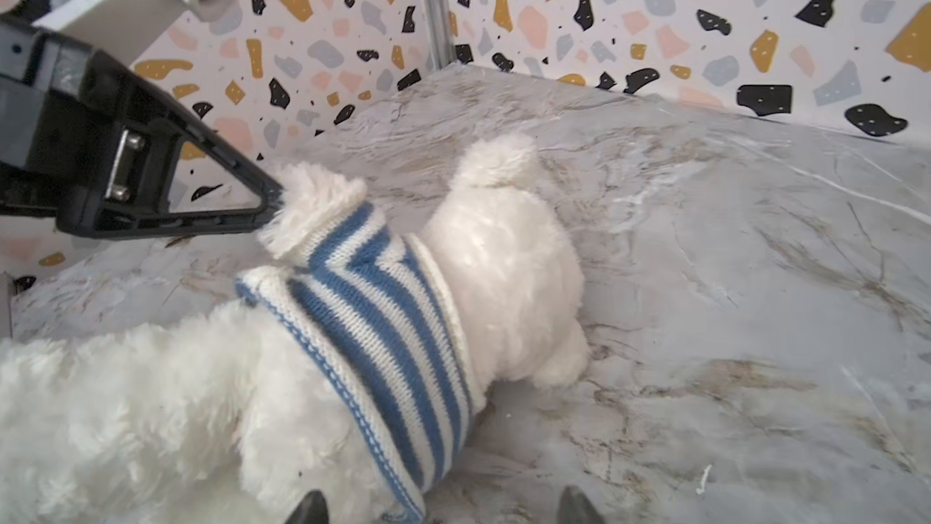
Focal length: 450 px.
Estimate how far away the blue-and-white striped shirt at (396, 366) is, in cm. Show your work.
Real size ~ 11.5 cm
Edge pixels: (310, 239), (455, 454)
Apparent size = sqrt((455 - 310)**2 + (454 - 239)**2) = 259 px
Depth = focal length * real size / apparent size = 450 * 11.5 / 259 = 20.0 cm
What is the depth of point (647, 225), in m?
0.40
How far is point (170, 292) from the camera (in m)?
0.45
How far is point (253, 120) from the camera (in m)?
0.68
